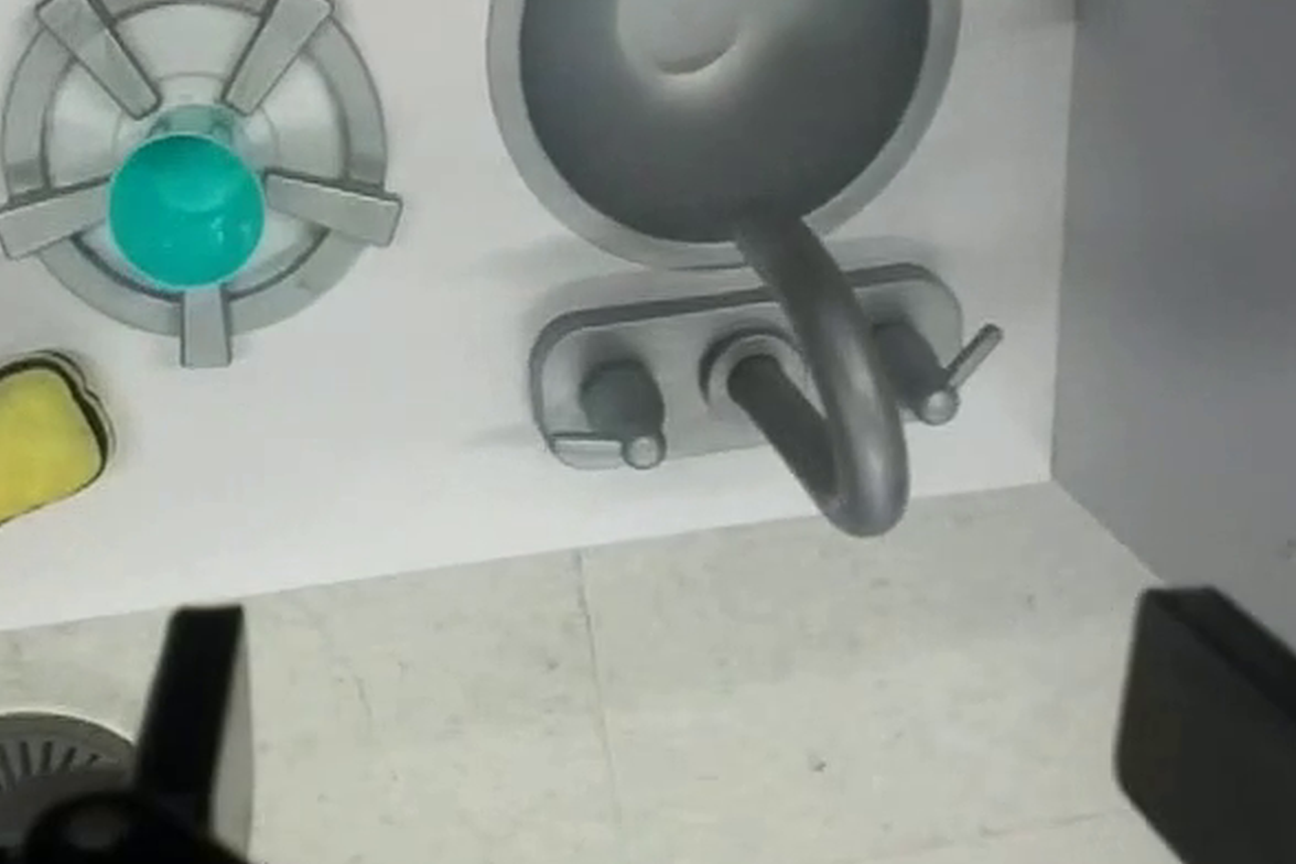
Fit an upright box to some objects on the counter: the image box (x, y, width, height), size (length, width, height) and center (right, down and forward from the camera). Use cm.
1. gray faucet: [703, 218, 298, 318], [11.7, 7.1, 17.4], [5.2, -2.2, 52.6] cm

